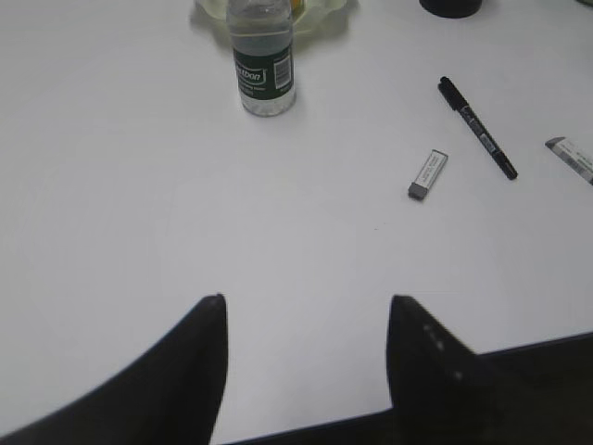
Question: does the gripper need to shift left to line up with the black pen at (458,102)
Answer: nope

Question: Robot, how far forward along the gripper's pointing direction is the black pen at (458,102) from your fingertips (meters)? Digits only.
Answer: 0.38

